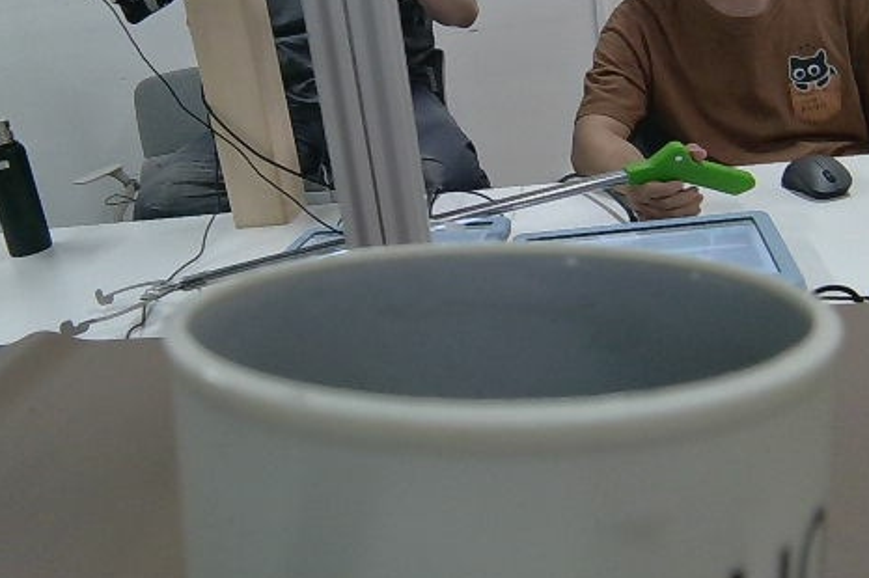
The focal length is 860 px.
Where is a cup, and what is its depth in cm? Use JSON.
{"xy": [452, 446], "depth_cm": 7.8}
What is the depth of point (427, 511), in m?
0.079
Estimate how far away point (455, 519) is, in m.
0.079
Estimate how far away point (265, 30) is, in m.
1.357
